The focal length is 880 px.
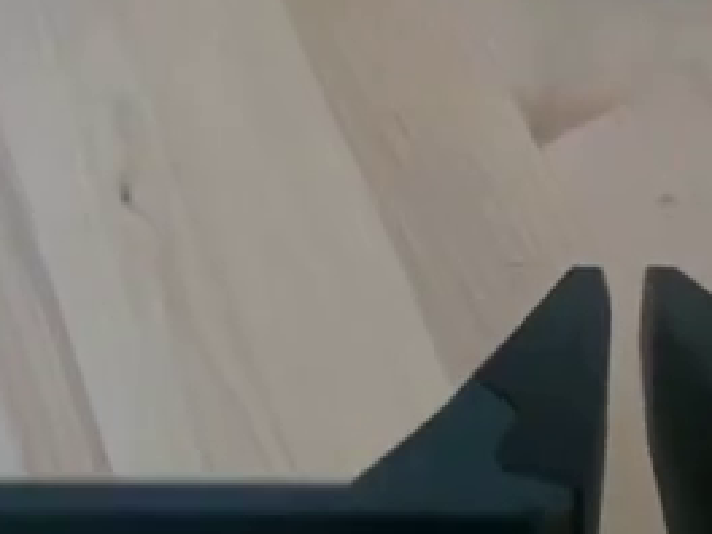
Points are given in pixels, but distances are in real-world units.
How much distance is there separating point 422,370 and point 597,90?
8.5 cm

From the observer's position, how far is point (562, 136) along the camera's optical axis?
22.2cm

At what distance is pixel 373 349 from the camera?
23.2 cm

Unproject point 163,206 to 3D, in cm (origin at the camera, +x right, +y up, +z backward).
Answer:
(-5.2, 1.8, -26.2)

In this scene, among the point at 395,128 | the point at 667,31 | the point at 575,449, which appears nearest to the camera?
the point at 575,449

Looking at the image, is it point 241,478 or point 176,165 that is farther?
point 176,165

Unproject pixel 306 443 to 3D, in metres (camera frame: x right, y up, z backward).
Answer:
(-0.011, -0.044, -0.235)

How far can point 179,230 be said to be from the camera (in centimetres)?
25.8

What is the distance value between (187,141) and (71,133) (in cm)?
3.8

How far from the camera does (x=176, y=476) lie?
0.810 feet

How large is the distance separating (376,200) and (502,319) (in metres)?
0.047

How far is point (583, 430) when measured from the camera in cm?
6.9

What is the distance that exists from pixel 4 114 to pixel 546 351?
24.5 cm

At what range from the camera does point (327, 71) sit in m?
0.249

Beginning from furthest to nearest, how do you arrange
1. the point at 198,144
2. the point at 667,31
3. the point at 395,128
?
the point at 198,144 → the point at 395,128 → the point at 667,31

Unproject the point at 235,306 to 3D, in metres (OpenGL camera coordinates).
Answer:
(-0.030, -0.010, -0.248)

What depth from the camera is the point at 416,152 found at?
0.236 meters

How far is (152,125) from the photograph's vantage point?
26.7cm

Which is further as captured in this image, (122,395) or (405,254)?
(122,395)

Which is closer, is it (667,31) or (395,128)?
(667,31)

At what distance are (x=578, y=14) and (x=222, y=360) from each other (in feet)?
0.432

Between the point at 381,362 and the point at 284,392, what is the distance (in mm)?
27

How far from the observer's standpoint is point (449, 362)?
0.735ft
